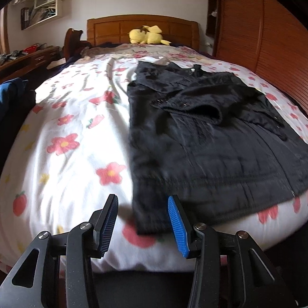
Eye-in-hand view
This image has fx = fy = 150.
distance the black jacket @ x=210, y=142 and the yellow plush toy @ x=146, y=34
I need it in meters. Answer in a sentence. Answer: Between the black jacket @ x=210, y=142 and the yellow plush toy @ x=146, y=34, the distance is 1.784 meters.
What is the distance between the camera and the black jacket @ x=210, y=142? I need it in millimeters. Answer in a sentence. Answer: The depth of the black jacket @ x=210, y=142 is 186 millimeters.
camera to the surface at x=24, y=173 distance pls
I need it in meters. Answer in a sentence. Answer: The surface at x=24, y=173 lies at roughly 0.146 meters from the camera.
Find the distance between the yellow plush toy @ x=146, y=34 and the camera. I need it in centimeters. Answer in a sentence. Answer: The yellow plush toy @ x=146, y=34 is at a depth of 131.1 centimeters.
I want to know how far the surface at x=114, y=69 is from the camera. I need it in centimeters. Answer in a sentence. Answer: Relative to the camera, the surface at x=114, y=69 sits at a depth of 59.2 centimeters.
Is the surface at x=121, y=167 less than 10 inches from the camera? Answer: Yes
